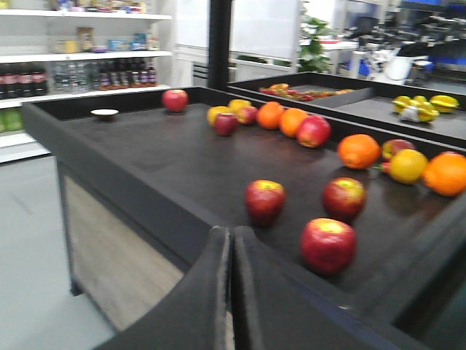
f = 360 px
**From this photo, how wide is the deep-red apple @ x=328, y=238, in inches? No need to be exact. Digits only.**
3

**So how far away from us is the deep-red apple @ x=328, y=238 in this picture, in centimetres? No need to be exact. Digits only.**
50

